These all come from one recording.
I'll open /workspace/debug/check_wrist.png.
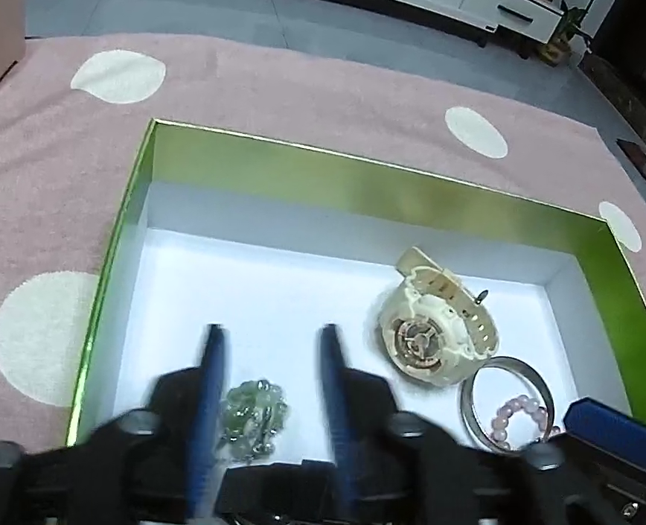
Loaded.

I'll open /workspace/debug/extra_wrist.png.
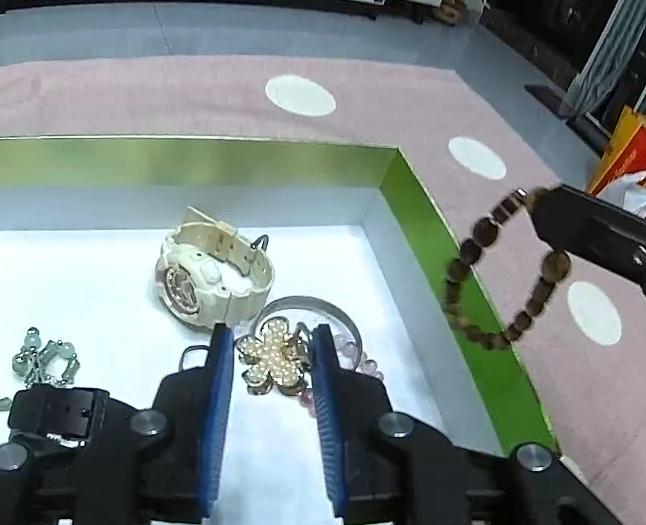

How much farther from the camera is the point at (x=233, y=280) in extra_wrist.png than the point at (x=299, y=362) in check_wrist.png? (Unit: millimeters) 52 mm
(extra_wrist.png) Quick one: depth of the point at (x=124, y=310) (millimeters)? 232 mm
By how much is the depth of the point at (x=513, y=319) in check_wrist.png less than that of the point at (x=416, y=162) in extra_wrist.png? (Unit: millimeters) 134 mm
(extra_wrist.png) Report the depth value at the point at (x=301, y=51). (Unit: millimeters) 1527 mm
